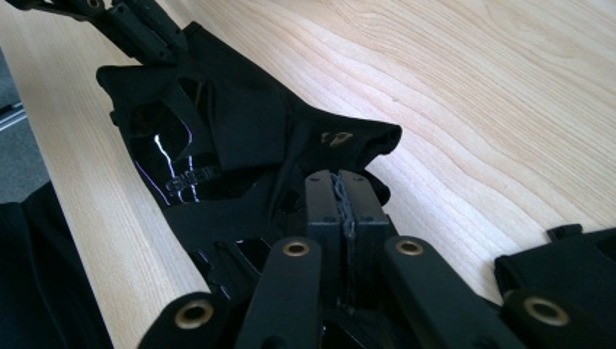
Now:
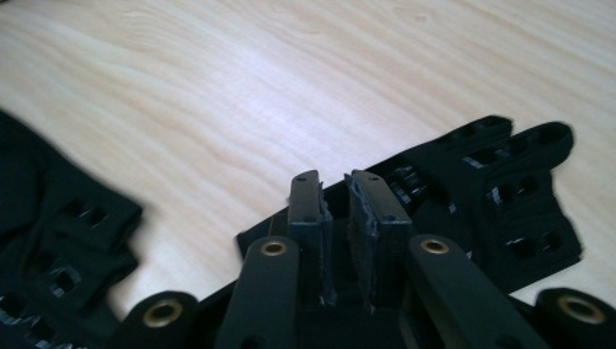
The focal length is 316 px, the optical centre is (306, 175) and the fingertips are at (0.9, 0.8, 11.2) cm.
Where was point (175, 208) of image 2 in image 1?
[418, 212]
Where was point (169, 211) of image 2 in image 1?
[412, 213]
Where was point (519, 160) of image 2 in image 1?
out of view
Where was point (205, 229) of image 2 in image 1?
[450, 240]
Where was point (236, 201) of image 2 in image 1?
[485, 219]
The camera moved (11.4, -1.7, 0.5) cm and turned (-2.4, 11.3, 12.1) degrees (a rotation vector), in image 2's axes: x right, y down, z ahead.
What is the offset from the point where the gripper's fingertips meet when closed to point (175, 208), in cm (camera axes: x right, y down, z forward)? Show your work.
Match in image 1: (418, 212)
Lens distortion: small
Without the rotation = (418, 212) rotated by (2.4, -11.3, -12.1) degrees = (355, 181)
Shift in x = 355 - 175 = 180 px
Pixels from centre = 355 - 306 = 49 px
Depth = (focal length * move right - pixels from centre * move ahead) / shift = (316 * 11.4 - 49 * 0.5) / 180 = (3602.4 - 24.5) / 180 = 3577.9 / 180 = 19.9 cm
Right of the camera = (x - centre x) * depth / focal length = (175 - 306) * 19.9 / 316 = -8.2 cm
Down from the camera = (y - centre y) * depth / focal length = (208 - 175) * 19.9 / 316 = 2.1 cm
From the fingertips = (right, down, depth) - fingertips = (-8.2, 2.1, 19.9) - (0.9, 0.8, 11.2) = (-9.1, 1.3, 8.7) cm
Would closing now pinch that exact spot? no
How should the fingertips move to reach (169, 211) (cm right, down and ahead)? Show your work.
Match in image 1: (412, 213)
Lens distortion: small
Without the rotation = (412, 213) rotated by (2.4, -11.3, -12.1) degrees = (350, 183)
Shift in x = 350 - 169 = 181 px
Pixels from centre = 350 - 306 = 44 px
Depth = (focal length * move right - pixels from centre * move ahead) / shift = (316 * 11.4 - 44 * 0.5) / 181 = (3602.4 - 22) / 181 = 3580.4 / 181 = 19.8 cm
Right of the camera = (x - centre x) * depth / focal length = (169 - 306) * 19.8 / 316 = -8.6 cm
Down from the camera = (y - centre y) * depth / focal length = (211 - 175) * 19.8 / 316 = 2.3 cm
From the fingertips = (right, down, depth) - fingertips = (-8.6, 2.3, 19.8) - (0.9, 0.8, 11.2) = (-9.5, 1.5, 8.6) cm
Would closing now pinch that exact spot? no
